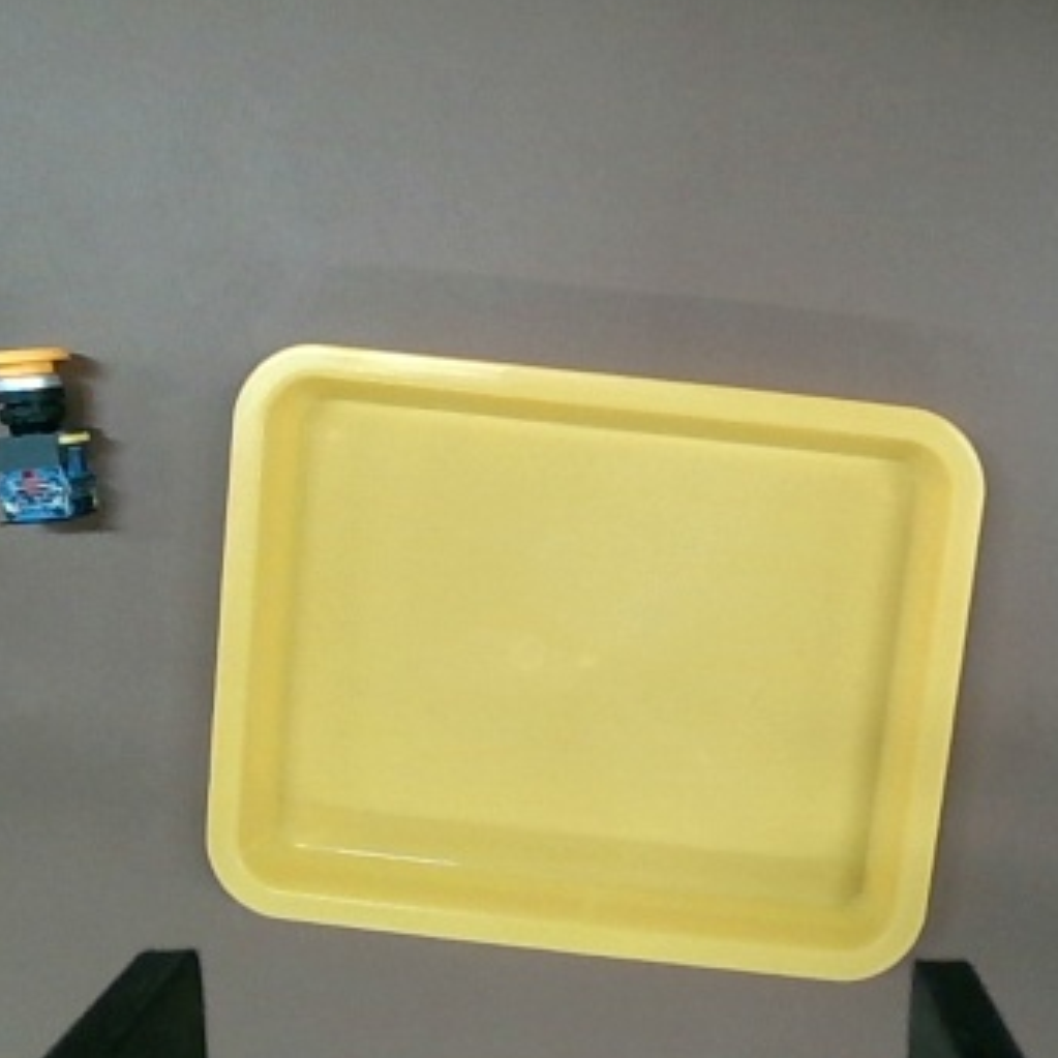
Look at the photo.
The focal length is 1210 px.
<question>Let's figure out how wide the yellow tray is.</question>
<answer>around 13.1 inches</answer>
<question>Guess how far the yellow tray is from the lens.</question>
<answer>around 21.8 inches</answer>
